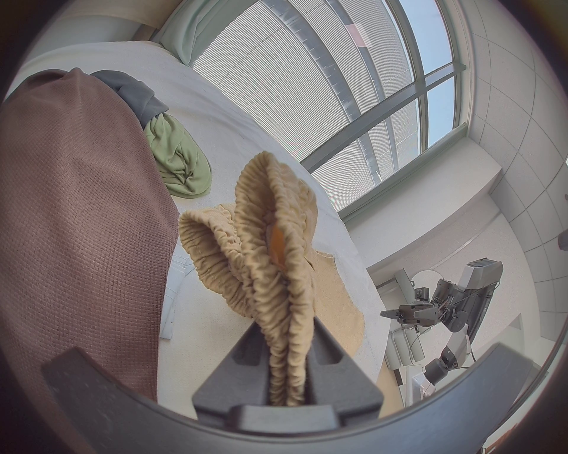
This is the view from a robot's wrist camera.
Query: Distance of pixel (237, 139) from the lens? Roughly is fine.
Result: 43 centimeters
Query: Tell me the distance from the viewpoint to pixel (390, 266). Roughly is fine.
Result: 224 centimeters
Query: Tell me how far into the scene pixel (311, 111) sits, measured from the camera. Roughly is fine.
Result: 110 centimeters
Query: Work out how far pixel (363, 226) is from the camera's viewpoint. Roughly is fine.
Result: 204 centimeters
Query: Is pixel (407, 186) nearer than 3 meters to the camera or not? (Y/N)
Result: Y
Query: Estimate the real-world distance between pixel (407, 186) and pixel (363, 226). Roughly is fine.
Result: 87 centimeters
